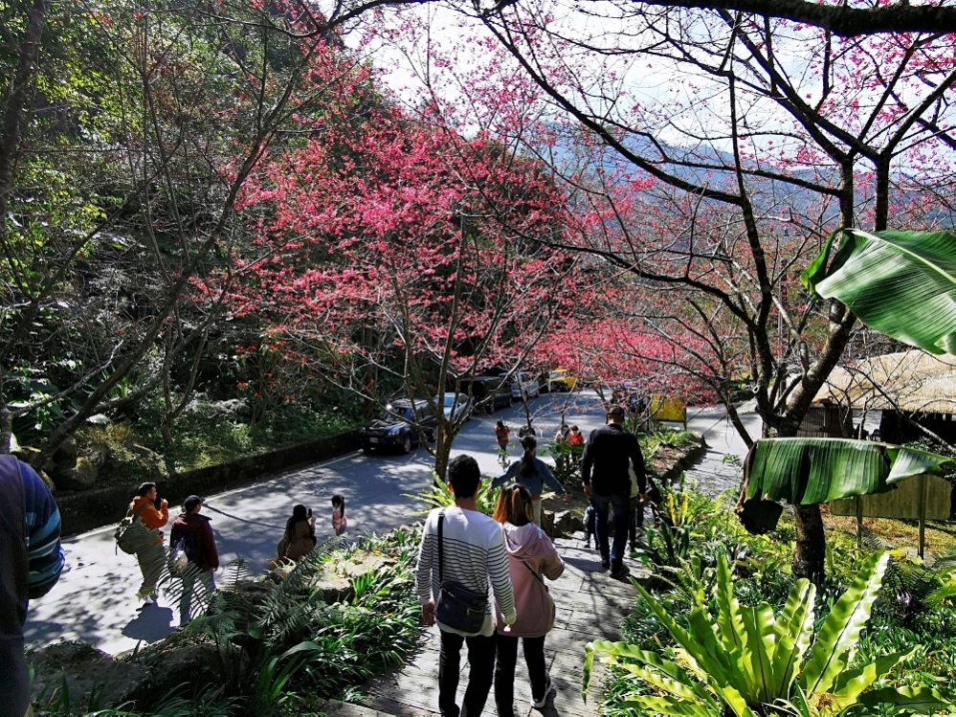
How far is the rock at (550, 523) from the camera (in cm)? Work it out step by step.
Edge pixels: (543, 509), (552, 539)
True size ≈ 40.4 cm
Size in the image = √((552 - 543)² + (539 - 509)²) = 31 px
Focal length ≈ 630 px
Depth = focal length · true size / size in the image = 630 · 40.4 / 31 = 821.0 cm
